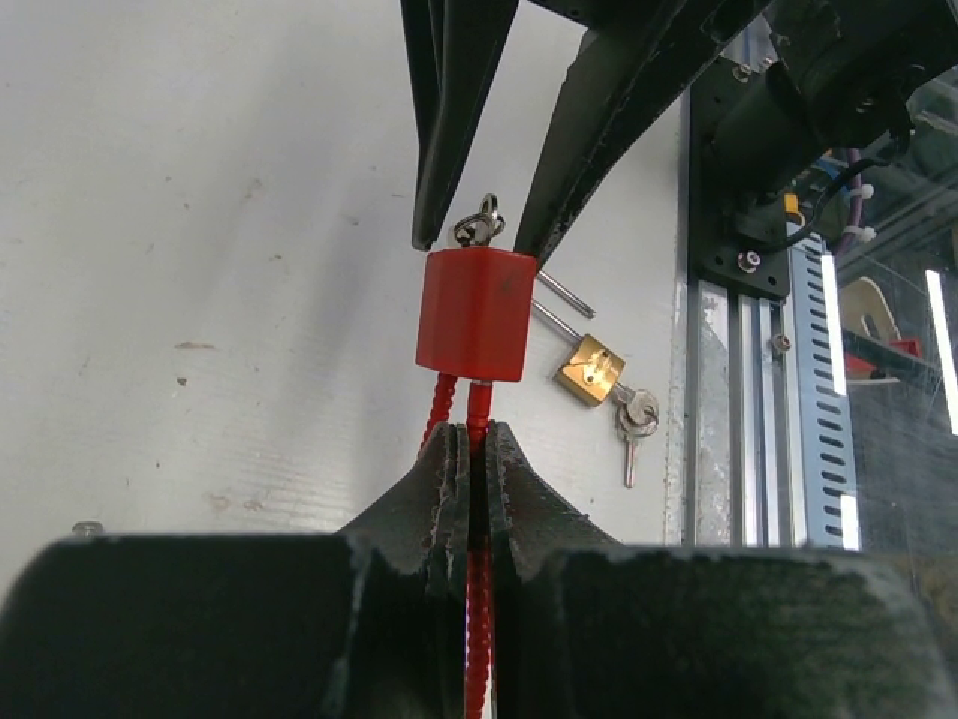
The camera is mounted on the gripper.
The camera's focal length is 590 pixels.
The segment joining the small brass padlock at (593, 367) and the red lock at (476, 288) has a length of 17.3cm.
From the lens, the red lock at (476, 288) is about 13.4cm away.
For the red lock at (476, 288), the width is 2.6cm.
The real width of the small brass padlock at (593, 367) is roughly 2.6cm.
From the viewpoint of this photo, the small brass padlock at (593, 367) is 29.6cm away.
